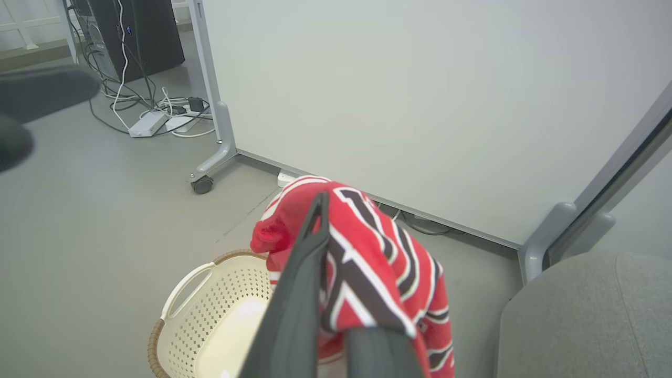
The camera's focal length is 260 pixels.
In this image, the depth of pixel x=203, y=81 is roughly 61.1 inches.
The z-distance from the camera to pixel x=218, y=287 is 19.3 inches.
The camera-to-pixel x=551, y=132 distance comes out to 18.7 inches.
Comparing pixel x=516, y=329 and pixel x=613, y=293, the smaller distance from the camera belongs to pixel x=613, y=293.
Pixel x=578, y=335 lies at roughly 10.7 inches from the camera.
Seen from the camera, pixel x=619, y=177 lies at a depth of 18.5 inches.
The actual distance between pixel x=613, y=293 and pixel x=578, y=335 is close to 2.6 inches.
